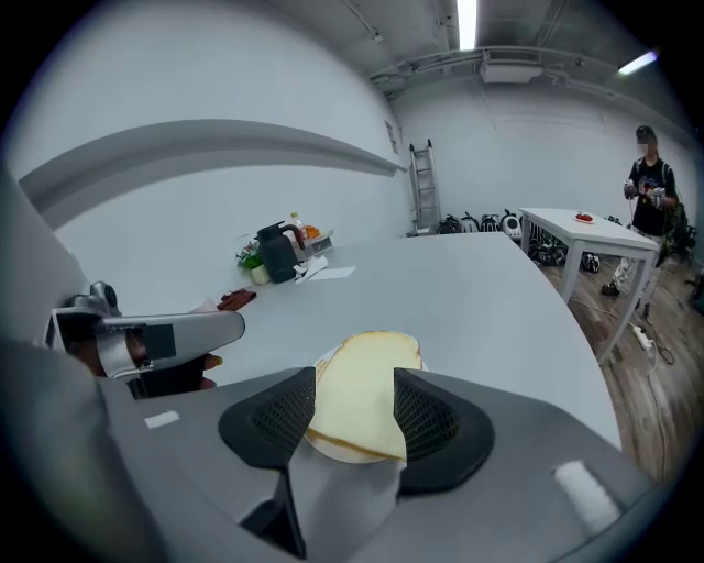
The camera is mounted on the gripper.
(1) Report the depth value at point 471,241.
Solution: About 0.500 m.
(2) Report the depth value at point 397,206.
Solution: About 2.488 m.
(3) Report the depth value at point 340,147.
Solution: About 1.134 m.
